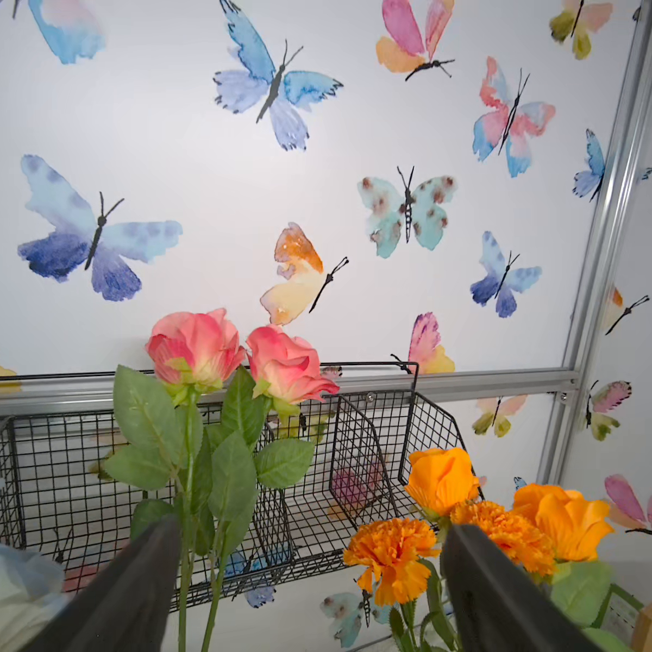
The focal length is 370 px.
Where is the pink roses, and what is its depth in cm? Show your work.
Position in the image: (199, 344)
Opposite edges: (155, 367), (238, 334)
Size in pixels = √((238 - 155)² + (367 - 334)²) = 89 px
Actual size ≈ 6.4 cm
Depth = focal length · actual size / size in pixels = 370 · 6.4 / 89 = 26.6 cm
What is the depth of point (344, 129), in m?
0.41
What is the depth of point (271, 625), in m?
0.51
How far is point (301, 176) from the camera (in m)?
0.41
